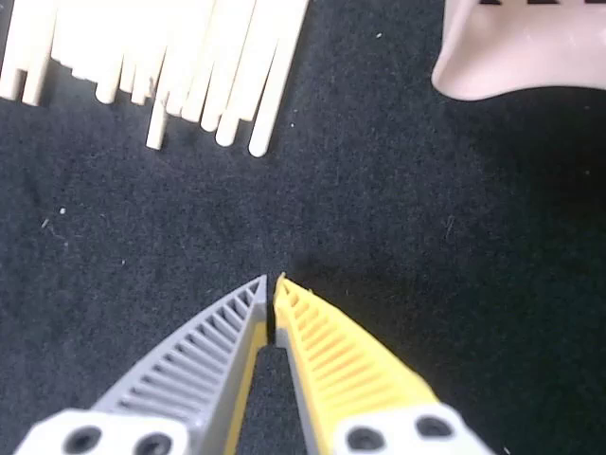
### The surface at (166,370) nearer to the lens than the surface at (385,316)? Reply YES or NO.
YES.

